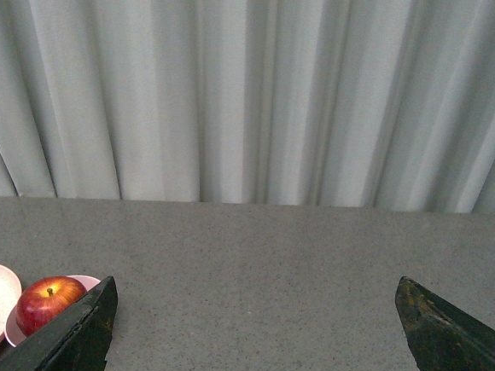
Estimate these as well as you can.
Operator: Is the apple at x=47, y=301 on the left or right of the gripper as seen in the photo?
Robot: left
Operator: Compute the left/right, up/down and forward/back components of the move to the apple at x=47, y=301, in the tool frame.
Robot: 8.1 inches left / 8.2 inches down / 7.8 inches forward
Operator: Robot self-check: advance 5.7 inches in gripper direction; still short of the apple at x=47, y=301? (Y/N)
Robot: Y
